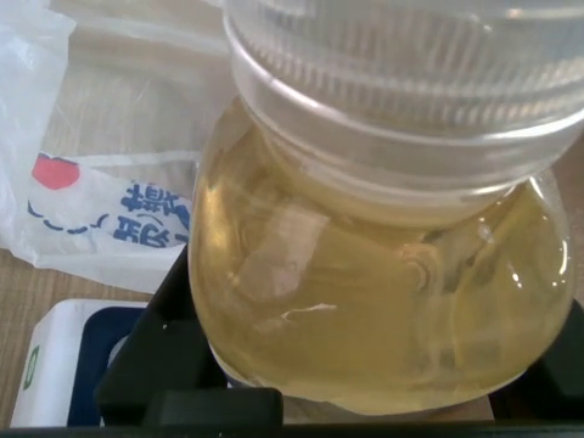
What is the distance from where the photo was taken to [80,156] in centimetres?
26.8

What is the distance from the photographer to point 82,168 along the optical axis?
26.1 centimetres

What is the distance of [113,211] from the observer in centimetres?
25.3

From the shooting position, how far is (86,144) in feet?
0.904

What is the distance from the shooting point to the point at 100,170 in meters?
0.269
